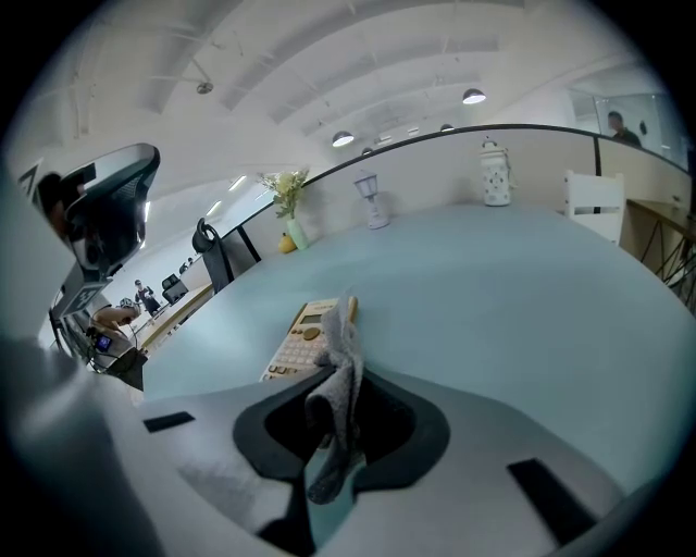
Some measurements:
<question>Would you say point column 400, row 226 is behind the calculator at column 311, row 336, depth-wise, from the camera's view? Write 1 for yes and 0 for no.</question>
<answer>1</answer>
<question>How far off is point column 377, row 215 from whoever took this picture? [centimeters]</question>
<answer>50.6 centimeters</answer>
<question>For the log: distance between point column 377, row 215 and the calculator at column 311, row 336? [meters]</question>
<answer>0.459 meters</answer>
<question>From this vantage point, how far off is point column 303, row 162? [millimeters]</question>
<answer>3743 millimeters</answer>
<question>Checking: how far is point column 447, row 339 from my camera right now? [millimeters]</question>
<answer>121 millimeters</answer>
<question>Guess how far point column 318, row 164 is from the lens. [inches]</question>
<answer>169.4 inches</answer>
